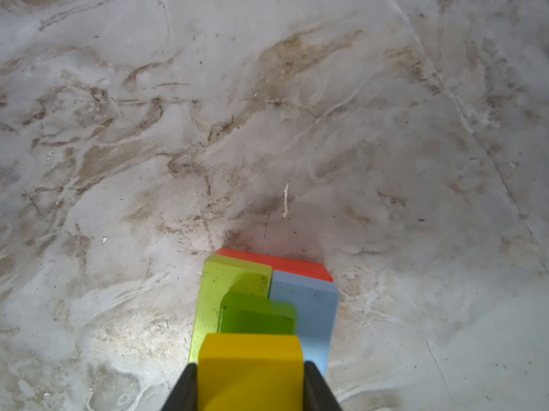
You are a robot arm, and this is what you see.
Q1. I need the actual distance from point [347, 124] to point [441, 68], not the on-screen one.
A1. 0.06 m

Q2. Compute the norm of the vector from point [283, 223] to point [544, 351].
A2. 0.15 m

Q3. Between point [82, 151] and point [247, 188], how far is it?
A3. 0.10 m

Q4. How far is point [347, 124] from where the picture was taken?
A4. 0.17 m

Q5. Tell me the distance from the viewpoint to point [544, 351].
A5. 0.17 m

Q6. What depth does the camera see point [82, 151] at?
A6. 0.17 m

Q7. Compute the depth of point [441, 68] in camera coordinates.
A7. 0.17 m

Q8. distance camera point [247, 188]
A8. 0.17 m

